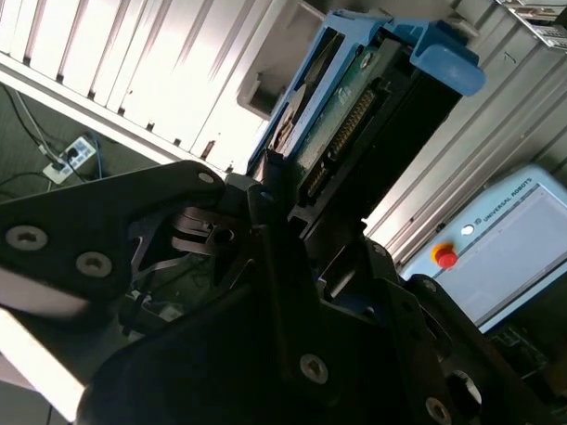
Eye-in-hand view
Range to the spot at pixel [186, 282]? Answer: 67.1 inches.
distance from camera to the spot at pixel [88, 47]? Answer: 17.2 inches.
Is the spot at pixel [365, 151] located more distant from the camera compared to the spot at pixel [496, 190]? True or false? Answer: False.
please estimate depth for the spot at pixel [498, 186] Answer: 19.8 inches.
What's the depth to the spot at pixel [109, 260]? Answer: 2.8 inches.
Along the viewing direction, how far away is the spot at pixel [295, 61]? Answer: 17.4 inches.
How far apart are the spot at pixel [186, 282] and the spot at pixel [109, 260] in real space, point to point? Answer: 67.6 inches.
